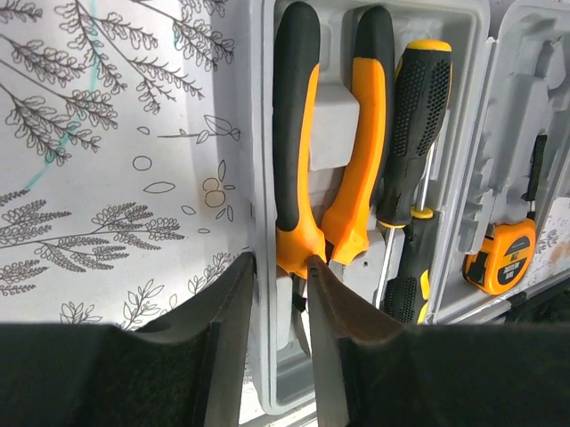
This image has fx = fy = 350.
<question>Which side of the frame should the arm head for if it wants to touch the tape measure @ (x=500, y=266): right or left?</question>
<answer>right</answer>
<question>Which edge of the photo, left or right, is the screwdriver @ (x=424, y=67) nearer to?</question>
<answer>right</answer>
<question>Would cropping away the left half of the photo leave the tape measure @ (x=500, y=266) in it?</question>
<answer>yes</answer>
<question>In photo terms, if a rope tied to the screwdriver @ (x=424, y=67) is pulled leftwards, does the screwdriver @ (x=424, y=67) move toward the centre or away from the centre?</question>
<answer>toward the centre</answer>
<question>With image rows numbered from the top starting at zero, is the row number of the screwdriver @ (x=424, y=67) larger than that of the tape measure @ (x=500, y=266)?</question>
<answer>no</answer>
